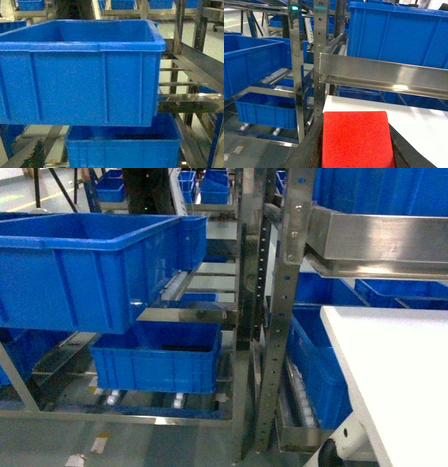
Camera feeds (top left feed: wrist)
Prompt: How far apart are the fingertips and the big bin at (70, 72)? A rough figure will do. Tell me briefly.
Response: About 0.38 m from the big bin at (70, 72).

